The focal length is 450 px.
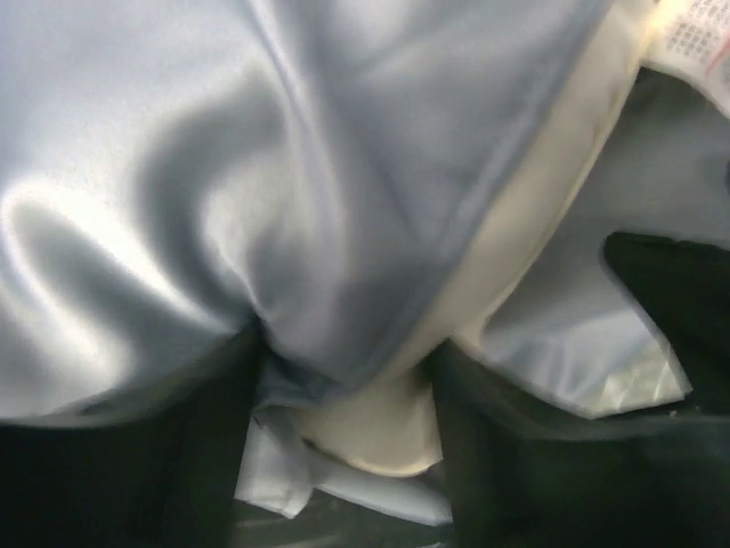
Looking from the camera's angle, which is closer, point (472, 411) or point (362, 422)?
point (472, 411)

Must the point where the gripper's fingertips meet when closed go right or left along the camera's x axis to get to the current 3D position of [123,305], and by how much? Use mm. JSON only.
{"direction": "left", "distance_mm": 63}

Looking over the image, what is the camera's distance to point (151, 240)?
4.64 inches

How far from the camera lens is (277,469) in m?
0.156

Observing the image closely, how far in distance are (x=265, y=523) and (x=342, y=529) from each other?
4.6 centimetres

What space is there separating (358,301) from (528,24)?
0.071 m

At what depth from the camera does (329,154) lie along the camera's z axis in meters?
0.102

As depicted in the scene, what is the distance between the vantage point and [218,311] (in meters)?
0.122

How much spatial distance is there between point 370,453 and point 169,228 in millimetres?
94

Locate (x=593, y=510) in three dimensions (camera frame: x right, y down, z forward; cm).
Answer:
(2.5, 2.5, 4.8)

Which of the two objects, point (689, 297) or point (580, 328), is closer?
point (689, 297)

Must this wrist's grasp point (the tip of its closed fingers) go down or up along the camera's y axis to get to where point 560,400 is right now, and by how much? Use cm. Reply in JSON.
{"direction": "down", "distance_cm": 4.6}

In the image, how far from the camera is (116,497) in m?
0.063

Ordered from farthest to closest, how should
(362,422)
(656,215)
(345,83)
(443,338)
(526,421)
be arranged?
(656,215), (362,422), (443,338), (345,83), (526,421)

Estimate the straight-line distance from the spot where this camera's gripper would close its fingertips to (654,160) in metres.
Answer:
0.134

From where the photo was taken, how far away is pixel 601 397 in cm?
22.8

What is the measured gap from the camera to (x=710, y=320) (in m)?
0.101

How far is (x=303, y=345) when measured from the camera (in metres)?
0.118

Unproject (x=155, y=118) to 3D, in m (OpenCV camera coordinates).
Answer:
(-0.050, -0.038, 0.106)

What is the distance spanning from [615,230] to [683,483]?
173 millimetres

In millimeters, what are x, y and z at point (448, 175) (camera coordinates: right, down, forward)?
(19, -23, 101)

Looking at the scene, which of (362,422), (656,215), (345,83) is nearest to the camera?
(345,83)

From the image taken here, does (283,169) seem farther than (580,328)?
No

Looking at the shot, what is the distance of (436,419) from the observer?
0.424 feet

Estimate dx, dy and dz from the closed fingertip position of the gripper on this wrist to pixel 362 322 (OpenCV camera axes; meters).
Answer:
(0.006, -0.006, -0.034)

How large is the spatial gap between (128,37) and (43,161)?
0.040m

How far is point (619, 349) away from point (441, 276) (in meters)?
0.158
